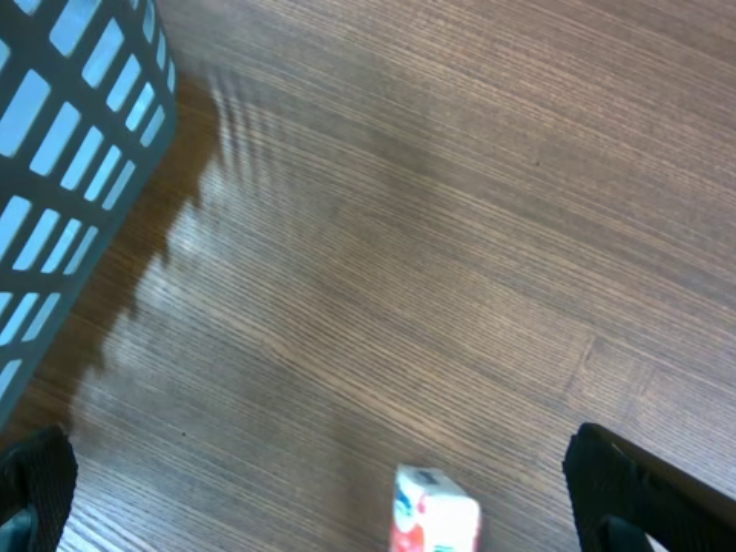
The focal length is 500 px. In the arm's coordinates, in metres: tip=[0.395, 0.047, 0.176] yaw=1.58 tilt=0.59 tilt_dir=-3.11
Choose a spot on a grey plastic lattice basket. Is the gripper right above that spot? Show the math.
Grey plastic lattice basket: at (3, 97)
Going straight down, the gripper lands at: (325, 380)
Gap right in the image ~ -0.090 m
Gap up in the image ~ 0.088 m
Image right, in the arm's axes = (cos(yaw), sin(yaw)) = (cos(1.58), sin(1.58)) = (-0.009, 1.000)
Image up, in the arm's axes = (-sin(yaw), cos(yaw)) = (-1.000, -0.009)
Move = gap right * image right + gap up * image up = -0.090 * (-0.009, 1.000) + 0.088 * (-1.000, -0.009) = (-0.087, -0.091) m
New position = tip + move = (0.395, 0.047) + (-0.087, -0.091) = (0.308, -0.044) m
Distance to move = sqrt((-0.087)**2 + (-0.091)**2) = 0.126 m
Lined up (within 0.02 m)? 0.126 >= 0.02, so no
